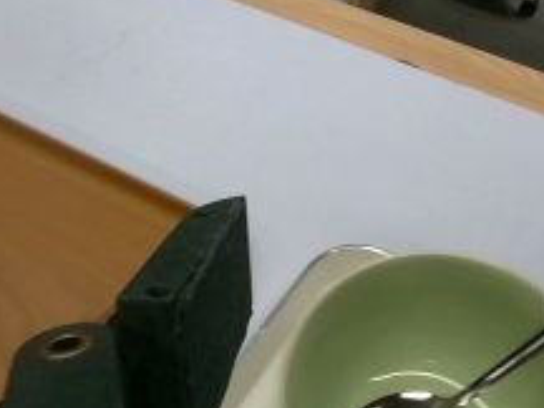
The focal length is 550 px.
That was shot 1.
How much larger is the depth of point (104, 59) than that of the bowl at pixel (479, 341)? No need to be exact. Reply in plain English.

20 cm, approximately.

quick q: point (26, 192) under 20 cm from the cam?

no

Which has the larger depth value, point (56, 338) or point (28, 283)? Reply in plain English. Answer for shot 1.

Point (28, 283) is more distant.

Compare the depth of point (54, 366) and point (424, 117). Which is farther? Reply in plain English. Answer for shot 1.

It would be point (424, 117).

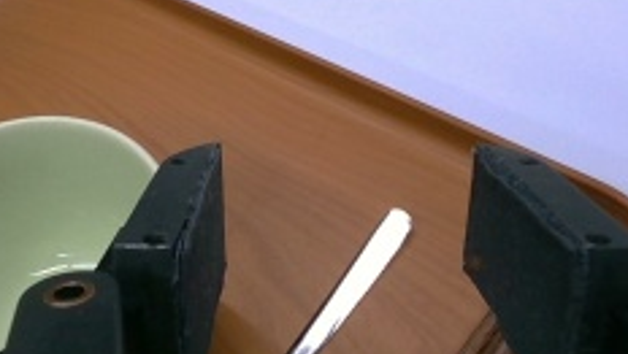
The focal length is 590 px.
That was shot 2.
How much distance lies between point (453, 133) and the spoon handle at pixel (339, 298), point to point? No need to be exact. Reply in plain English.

Close to 7 cm.

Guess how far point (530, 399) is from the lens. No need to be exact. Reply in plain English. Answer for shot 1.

21 cm.

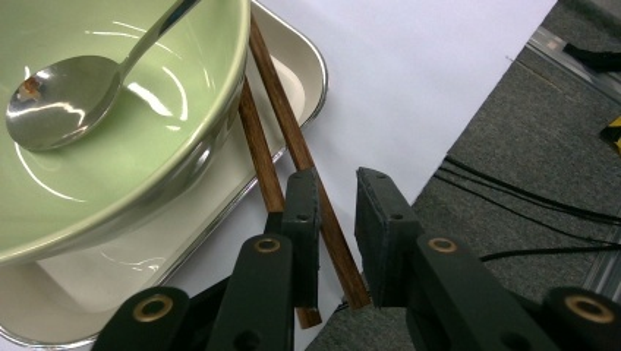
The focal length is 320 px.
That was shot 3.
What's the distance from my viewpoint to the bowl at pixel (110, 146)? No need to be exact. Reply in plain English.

Its depth is about 12 cm.

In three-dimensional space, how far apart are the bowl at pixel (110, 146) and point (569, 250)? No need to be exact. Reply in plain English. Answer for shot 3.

They're about 100 cm apart.

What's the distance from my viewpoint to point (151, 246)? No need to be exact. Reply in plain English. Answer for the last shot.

It's about 12 cm away.

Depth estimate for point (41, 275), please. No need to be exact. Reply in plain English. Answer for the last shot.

Maybe 12 cm.

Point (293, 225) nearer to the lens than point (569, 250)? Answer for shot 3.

yes

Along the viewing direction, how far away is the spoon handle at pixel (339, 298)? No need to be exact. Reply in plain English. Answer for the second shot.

19 cm, roughly.

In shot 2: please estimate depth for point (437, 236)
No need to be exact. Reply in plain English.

It's about 20 cm away.

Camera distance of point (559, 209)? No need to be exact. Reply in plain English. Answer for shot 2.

The depth is 8 cm.

